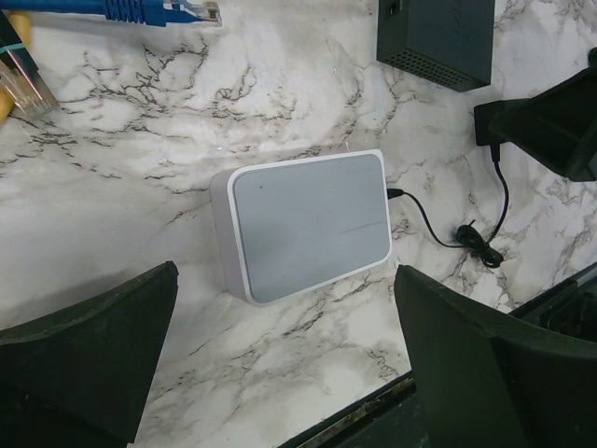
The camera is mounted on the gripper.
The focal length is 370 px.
Question: Starting at the gripper's fingertips, how far do you go along each camera axis (x right, y down, z forward) to get to the switch? Answer in millimetres as x, y, z.
Answer: (11, -21, 43)

Question: From the spot where the gripper fingertips meet, where is the yellow plug? I want three numbers in millimetres, along the camera axes x right, y down, z forward.
Answer: (-98, -93, -14)

